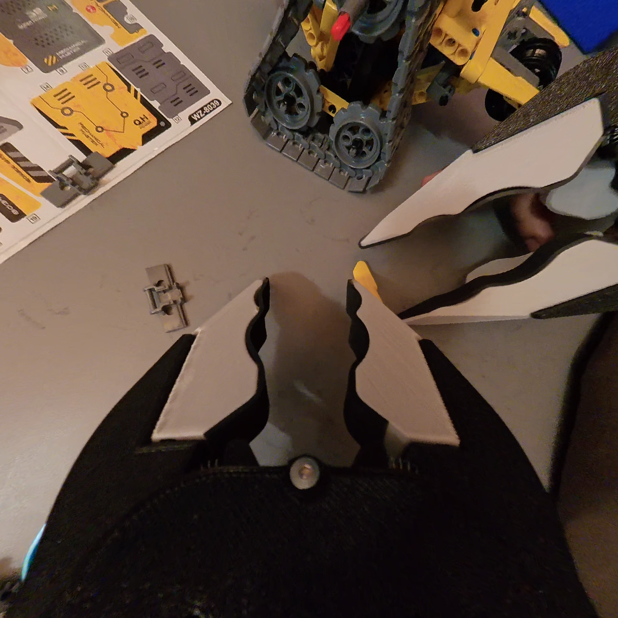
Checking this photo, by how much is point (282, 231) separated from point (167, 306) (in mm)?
82

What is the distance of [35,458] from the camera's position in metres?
0.123

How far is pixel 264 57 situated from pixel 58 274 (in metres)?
0.154

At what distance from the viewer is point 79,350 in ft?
0.440

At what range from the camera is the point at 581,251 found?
0.112 meters

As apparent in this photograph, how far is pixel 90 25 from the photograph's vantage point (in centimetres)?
16.1

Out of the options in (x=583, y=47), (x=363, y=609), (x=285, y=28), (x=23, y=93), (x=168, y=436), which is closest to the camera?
(x=363, y=609)

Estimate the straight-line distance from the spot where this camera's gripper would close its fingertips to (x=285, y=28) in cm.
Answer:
12.2

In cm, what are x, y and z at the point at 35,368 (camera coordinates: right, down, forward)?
(-13.6, 2.9, 12.9)

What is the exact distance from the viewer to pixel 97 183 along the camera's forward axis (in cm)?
14.6

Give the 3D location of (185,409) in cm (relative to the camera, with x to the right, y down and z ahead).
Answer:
(-3.2, 2.6, 6.8)

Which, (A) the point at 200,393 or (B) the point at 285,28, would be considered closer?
(A) the point at 200,393

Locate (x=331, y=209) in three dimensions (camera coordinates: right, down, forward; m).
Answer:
(0.015, -0.069, 0.179)

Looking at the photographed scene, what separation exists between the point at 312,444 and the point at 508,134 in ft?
0.584

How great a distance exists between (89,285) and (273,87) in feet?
0.504

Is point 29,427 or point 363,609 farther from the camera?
point 29,427

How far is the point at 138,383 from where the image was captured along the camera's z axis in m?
0.075

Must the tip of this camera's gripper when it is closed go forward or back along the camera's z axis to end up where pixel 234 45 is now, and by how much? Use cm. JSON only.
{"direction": "forward", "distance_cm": 2.8}

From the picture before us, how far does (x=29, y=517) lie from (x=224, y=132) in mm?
230

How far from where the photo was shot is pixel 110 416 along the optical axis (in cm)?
6.6

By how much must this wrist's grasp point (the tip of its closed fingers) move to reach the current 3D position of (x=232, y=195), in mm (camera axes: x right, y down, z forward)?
(-48, -58, 12)

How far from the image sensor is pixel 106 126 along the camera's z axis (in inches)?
6.06

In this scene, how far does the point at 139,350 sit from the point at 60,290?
0.050 m

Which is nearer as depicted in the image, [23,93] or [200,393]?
[200,393]

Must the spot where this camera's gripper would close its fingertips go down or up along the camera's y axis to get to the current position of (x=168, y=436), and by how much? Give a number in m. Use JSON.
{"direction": "down", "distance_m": 0.045}

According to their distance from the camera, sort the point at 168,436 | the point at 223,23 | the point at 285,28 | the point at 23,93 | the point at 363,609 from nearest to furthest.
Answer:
the point at 363,609 < the point at 168,436 < the point at 285,28 < the point at 23,93 < the point at 223,23

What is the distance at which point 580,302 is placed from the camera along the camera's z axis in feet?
0.390
